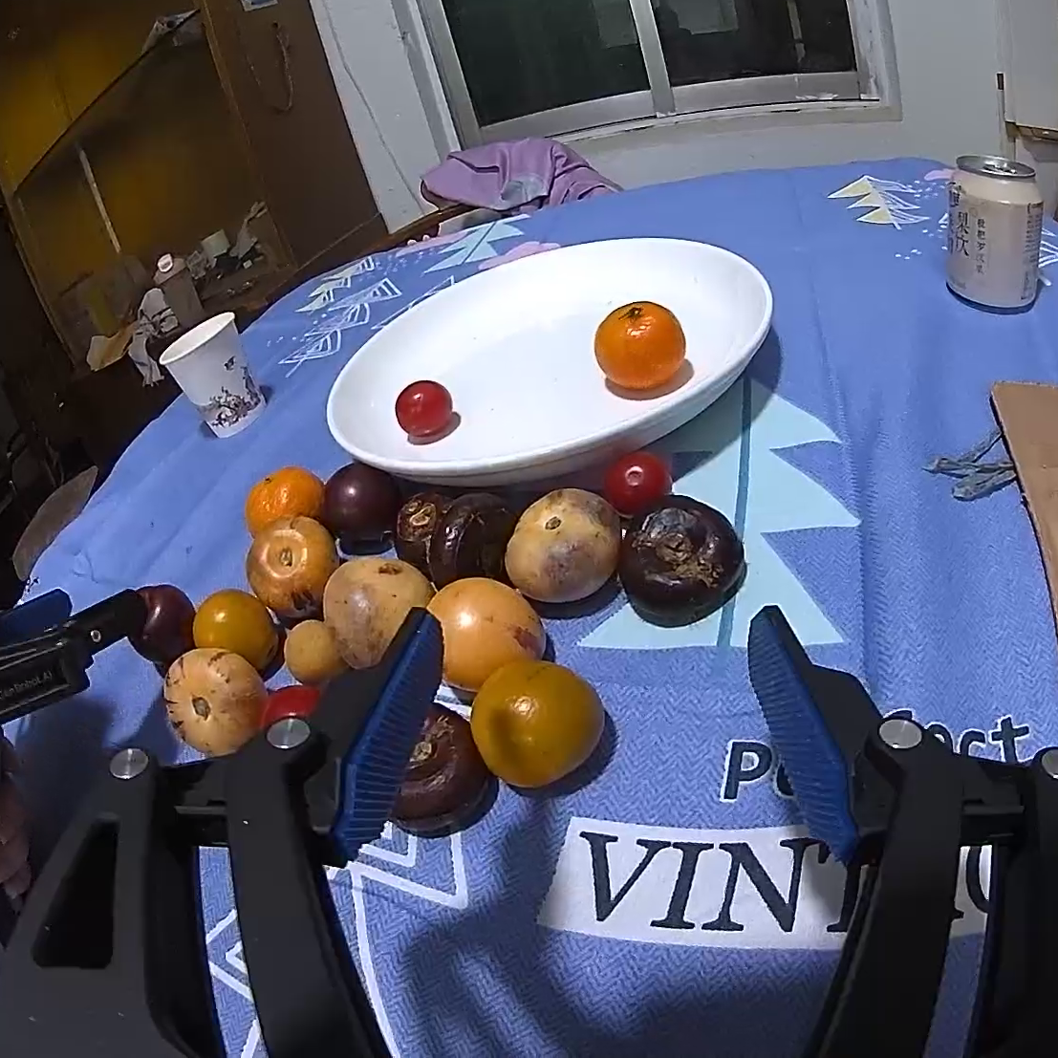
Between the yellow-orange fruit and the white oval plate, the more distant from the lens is the white oval plate.
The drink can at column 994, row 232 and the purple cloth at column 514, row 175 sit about 1036mm from each other.
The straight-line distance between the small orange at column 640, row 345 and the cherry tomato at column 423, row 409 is 114mm.
